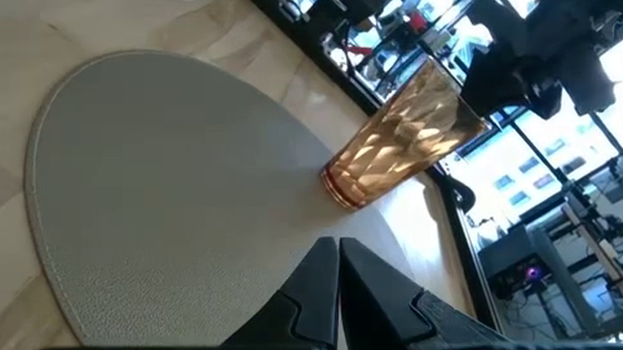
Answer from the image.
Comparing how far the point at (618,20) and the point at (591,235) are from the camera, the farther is the point at (591,235).
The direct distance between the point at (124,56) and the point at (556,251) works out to 3.76 m.
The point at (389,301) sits 0.07 m from the camera.
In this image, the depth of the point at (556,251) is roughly 3.36 m.
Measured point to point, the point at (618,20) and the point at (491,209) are 4.29 m apart.
